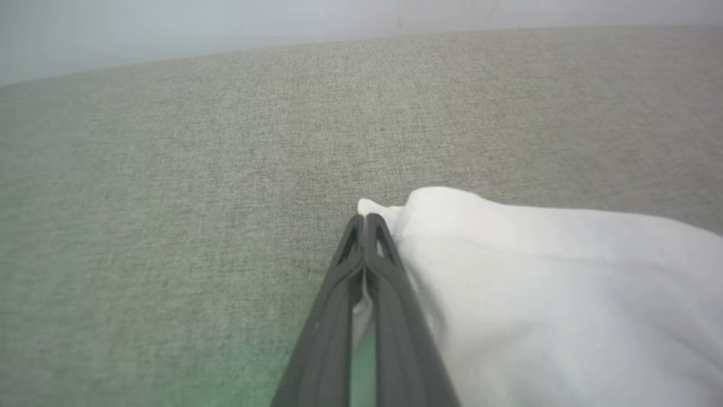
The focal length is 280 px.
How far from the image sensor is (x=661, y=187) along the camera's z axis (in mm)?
92
